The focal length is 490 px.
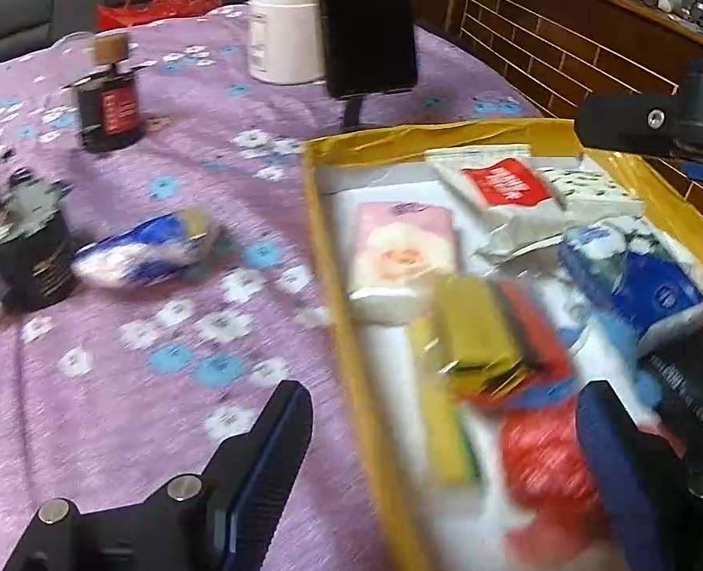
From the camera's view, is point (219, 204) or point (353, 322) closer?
point (353, 322)

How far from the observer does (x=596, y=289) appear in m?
0.210

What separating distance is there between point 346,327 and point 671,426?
0.509 ft

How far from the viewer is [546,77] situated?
3.299 ft

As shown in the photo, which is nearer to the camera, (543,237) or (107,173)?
(543,237)

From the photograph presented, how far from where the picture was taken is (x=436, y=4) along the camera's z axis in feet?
4.725

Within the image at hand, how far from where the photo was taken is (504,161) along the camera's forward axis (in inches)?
11.88

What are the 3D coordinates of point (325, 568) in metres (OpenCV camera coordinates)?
(-0.015, 0.108, 0.165)

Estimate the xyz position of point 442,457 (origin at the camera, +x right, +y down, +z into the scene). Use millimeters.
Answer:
(35, 70, 187)

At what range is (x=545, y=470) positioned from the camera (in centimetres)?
14.3

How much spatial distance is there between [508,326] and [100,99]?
1.135 ft

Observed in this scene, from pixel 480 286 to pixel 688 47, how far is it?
0.845 meters

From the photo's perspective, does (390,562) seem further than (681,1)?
No

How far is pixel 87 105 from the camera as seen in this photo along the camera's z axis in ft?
1.090

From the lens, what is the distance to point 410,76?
33.9 cm

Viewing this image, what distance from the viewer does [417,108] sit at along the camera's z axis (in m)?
0.421
